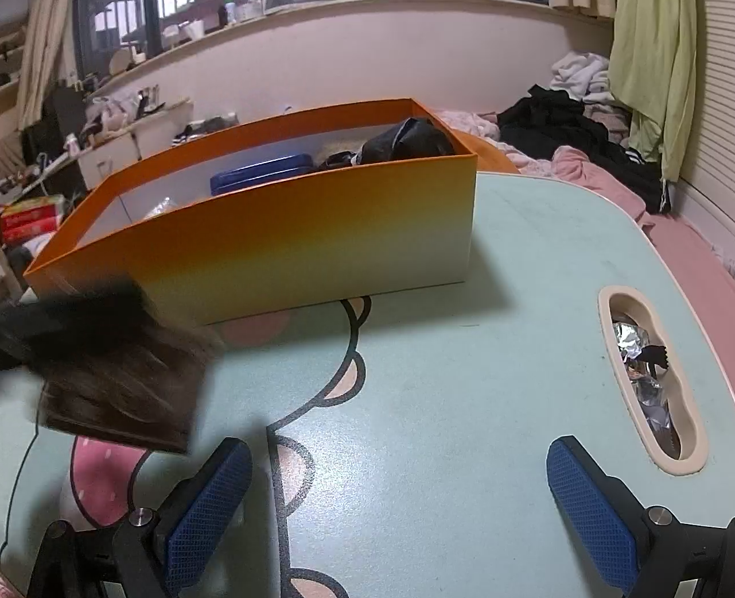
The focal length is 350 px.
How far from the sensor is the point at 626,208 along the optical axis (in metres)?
0.58

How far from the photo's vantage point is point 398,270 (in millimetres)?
168

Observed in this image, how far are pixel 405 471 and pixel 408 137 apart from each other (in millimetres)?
140

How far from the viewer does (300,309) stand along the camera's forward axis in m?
0.18

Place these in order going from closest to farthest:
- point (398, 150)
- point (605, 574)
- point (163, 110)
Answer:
1. point (605, 574)
2. point (398, 150)
3. point (163, 110)

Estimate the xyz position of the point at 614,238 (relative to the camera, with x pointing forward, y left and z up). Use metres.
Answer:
(0.197, -0.165, 0.046)

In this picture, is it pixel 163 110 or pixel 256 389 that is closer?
pixel 256 389

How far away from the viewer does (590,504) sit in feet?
0.22

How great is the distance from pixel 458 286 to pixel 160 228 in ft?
0.47

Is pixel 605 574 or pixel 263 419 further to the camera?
pixel 263 419

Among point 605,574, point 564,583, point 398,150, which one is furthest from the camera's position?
point 398,150

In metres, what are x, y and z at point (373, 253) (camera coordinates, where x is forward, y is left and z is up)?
(0.159, -0.003, 0.020)

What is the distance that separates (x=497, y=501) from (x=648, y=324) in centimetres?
12.6

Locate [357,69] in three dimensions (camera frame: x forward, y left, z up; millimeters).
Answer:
(1216, 58, 927)

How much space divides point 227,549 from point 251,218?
0.12 m

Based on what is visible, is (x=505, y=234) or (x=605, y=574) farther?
(x=505, y=234)

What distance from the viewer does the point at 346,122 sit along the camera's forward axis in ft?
0.72

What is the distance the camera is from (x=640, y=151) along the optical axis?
2.748 feet

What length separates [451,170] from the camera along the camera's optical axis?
135 mm

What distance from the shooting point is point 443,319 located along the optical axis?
6.36 inches

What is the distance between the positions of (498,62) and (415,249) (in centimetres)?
139.8

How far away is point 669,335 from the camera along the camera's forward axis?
134mm
